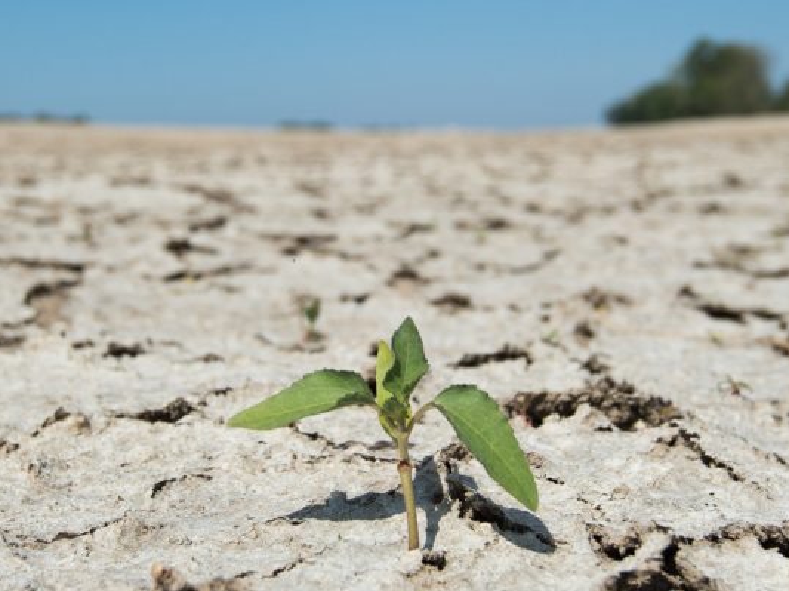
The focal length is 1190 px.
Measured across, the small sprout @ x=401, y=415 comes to 8 cm.
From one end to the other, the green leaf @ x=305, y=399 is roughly 4 cm.
